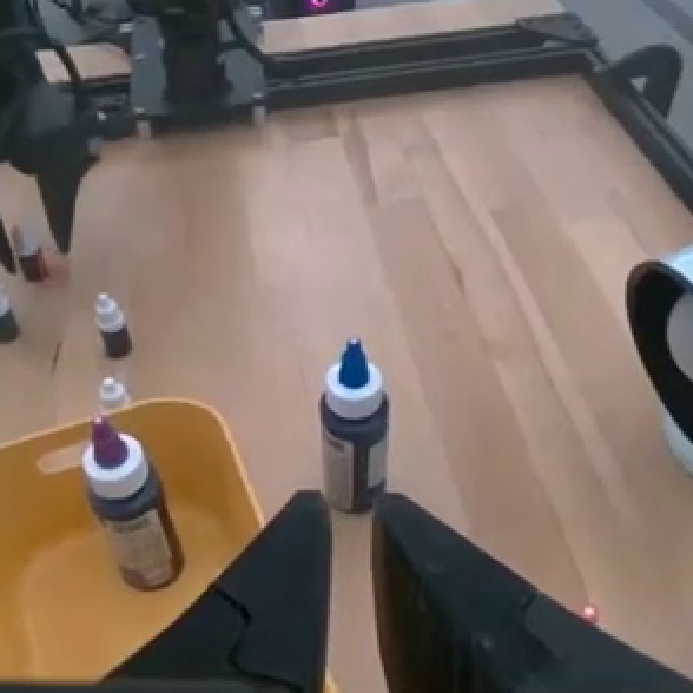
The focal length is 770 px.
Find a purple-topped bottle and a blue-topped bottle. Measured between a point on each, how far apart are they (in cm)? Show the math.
Purple-topped bottle: at (128, 503), depth ≈ 35.1 cm
Blue-topped bottle: at (354, 401), depth ≈ 36.6 cm
Offset in the image plane ≈ 11.4 cm
Depth offset = 36.6 - 35.1 = 1.5 cm
Distance = √(offset in the image plane² + depth offset²) = √(11.4² + 1.5²) = 11.5 cm
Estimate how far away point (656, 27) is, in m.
2.65
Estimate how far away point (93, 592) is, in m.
0.41
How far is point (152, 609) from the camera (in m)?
0.40
